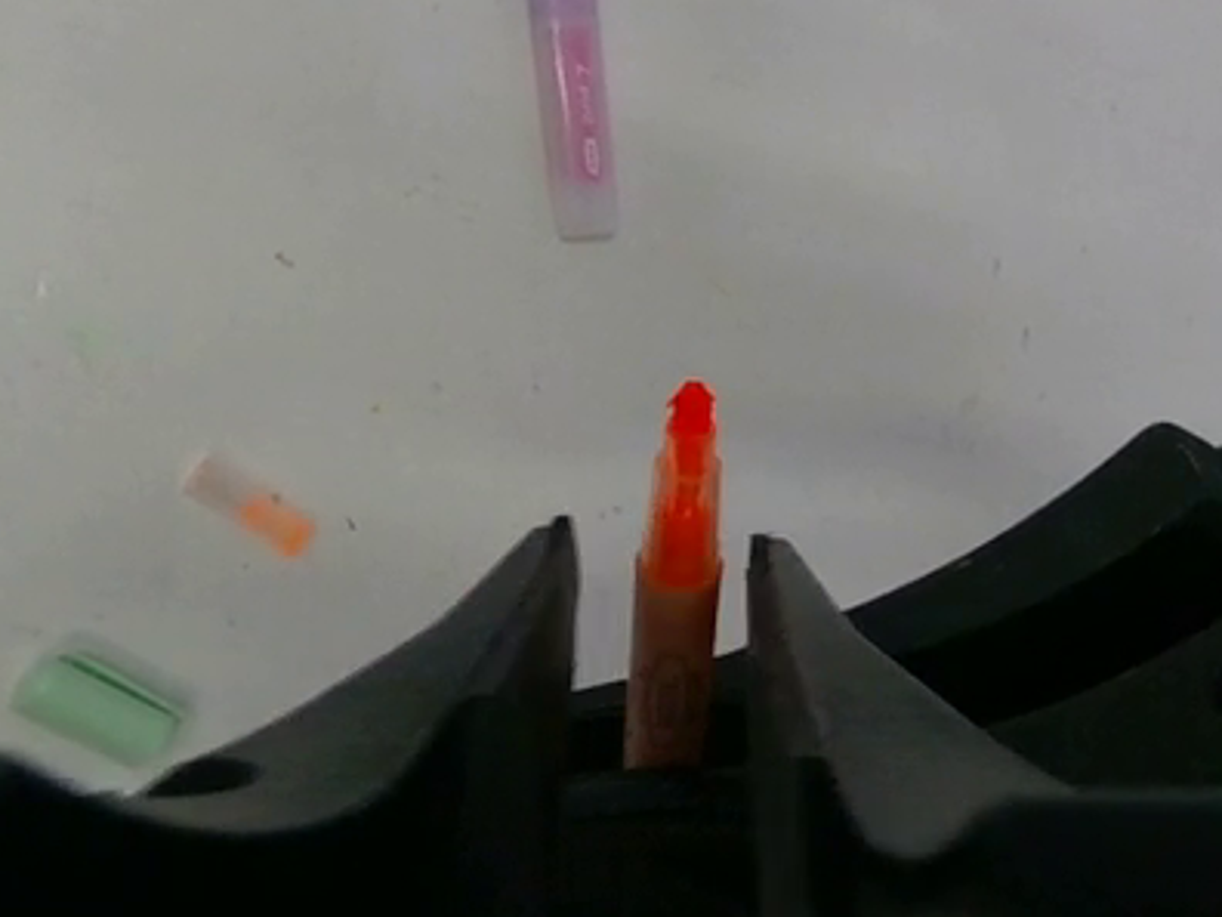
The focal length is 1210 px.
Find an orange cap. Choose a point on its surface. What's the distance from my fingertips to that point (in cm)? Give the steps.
Where the fingertips would meet: pixel (663, 559), depth: about 14.9 cm
Orange cap: pixel (248, 504), depth: about 37.8 cm
Ahead = object depth - fingertip depth = 37.8 - 14.9 = 22.9 cm
Right of the fingertips: about -13.9 cm
Down from the fingertips: about 1.0 cm
Distance = sqrt(ahead^2 + right^2 + down^2) = sqrt(22.9^2 + (-13.9)^2 + 1.0^2) = 26.8 cm
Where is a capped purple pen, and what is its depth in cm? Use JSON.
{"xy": [566, 72], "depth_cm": 42.1}
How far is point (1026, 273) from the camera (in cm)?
56.6
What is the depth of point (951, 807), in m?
0.071
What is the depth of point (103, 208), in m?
0.355
